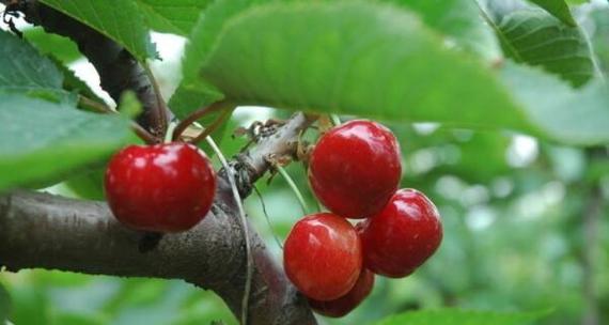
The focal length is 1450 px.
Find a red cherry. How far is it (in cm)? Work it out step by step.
Location: (160, 186)
Edge pixels: (105, 186), (215, 186)
Span in the image = 215 − 105 = 110 px
Actual span ≈ 2.5 cm
Distance = focal length × actual span ÷ span in the image = 1450 × 2.5 ÷ 110 = 33.0 cm
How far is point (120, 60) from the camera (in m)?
0.408
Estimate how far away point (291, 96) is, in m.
0.310
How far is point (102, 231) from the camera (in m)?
0.353
